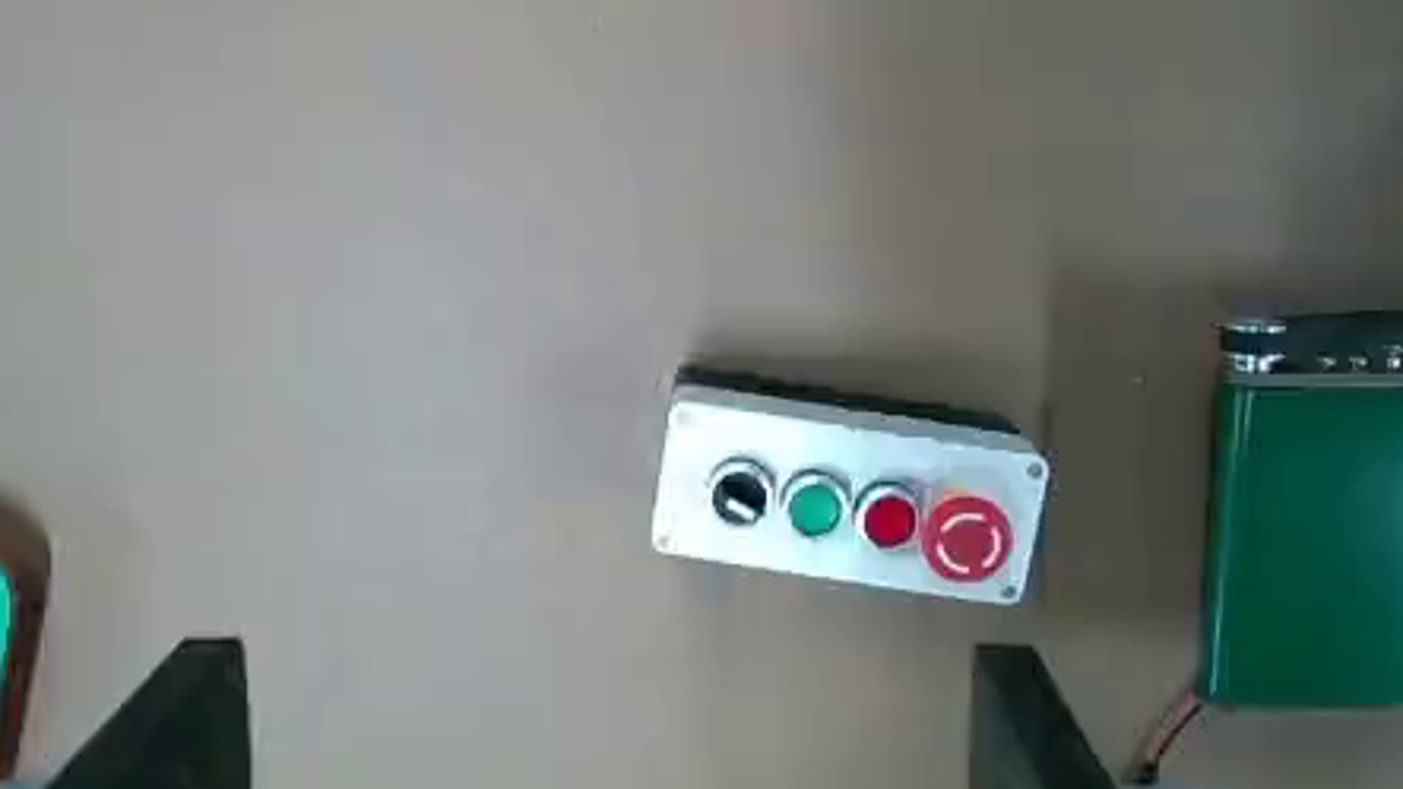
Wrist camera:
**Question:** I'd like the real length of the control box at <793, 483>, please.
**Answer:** 6.7in, roughly.

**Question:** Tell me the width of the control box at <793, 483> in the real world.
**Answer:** That'd be about 3.2in.

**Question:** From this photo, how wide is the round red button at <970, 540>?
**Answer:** 1.5in, roughly.

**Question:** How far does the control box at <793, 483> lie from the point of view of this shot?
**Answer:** The depth is 21.2in.

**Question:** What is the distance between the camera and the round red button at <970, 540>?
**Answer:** Somewhere near 20.8in.

